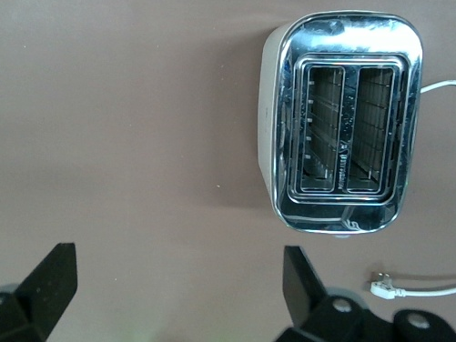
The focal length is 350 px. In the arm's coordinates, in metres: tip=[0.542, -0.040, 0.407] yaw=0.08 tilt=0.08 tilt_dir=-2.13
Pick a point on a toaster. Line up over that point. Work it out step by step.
Toaster: at (344, 134)
Where the gripper would land: (209, 115)
Gap right in the picture ~ 0.151 m
Gap up in the picture ~ 0.008 m, after correcting for the viewing angle (in raw pixels, the point is below the landing spot)
Picture right, in the arm's axes = (cos(yaw), sin(yaw)) = (cos(0.08), sin(0.08)) = (0.997, 0.080)
Picture up, in the arm's axes = (-sin(yaw), cos(yaw)) = (-0.080, 0.997)
Move = gap right * picture right + gap up * picture up = 0.151 * (0.997, 0.080) + 0.008 * (-0.080, 0.997) = (0.150, 0.020) m
New position = tip + move = (0.542, -0.040) + (0.150, 0.020) = (0.692, -0.020) m
Length of the move = sqrt(0.150**2 + 0.020**2) = 0.151 m
Already lined up (within 0.02 m)? 0.151 >= 0.02, so no
